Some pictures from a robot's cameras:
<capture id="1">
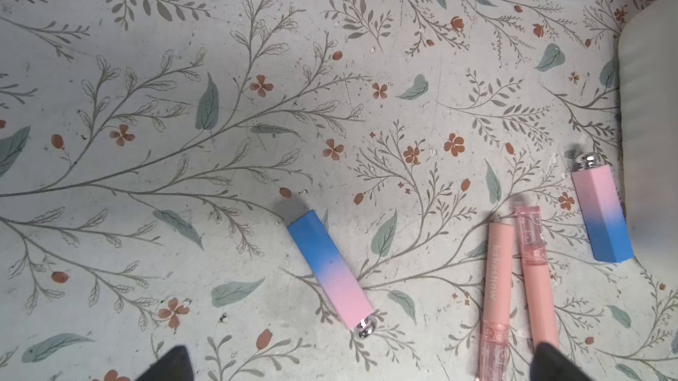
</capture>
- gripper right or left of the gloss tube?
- left
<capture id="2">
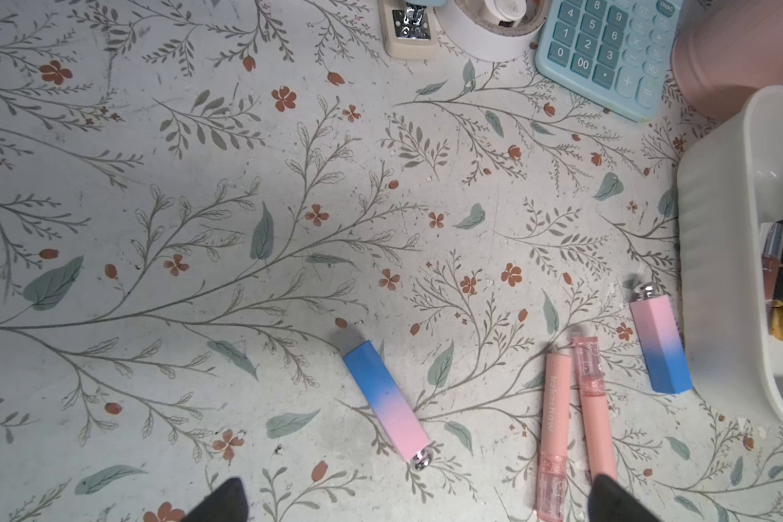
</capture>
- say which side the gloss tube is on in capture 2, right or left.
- right
